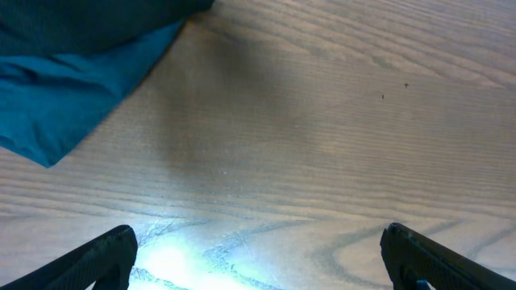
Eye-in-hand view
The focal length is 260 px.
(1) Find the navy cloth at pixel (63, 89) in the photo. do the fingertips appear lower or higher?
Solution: lower
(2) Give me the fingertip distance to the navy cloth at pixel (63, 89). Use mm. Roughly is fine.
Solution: 185 millimetres
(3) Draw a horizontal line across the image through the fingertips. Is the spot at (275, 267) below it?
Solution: yes
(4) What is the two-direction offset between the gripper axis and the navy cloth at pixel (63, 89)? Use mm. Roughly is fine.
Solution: left by 142 millimetres; up by 26 millimetres
